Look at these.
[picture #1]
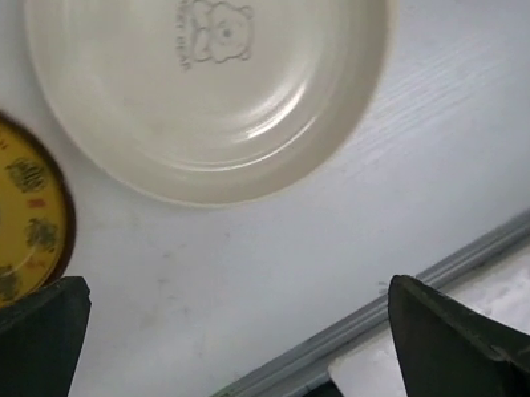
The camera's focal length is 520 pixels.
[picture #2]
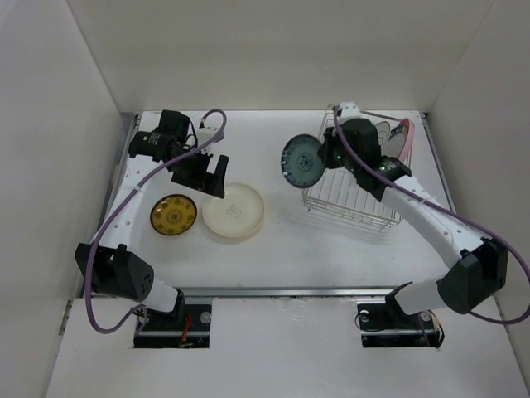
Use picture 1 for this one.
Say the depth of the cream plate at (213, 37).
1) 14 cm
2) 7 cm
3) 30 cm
3
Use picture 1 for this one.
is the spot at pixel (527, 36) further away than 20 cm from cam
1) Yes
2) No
1
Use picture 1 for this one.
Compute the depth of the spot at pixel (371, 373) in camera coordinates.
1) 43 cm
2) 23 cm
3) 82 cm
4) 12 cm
1
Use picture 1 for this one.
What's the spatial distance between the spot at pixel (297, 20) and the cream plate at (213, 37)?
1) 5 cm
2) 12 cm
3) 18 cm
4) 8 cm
1
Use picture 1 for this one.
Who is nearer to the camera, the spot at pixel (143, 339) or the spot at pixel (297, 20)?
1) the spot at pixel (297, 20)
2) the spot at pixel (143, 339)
1
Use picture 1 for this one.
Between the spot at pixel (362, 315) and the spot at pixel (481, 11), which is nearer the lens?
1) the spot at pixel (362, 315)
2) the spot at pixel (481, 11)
2
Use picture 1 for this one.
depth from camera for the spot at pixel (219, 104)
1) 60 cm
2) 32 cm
2
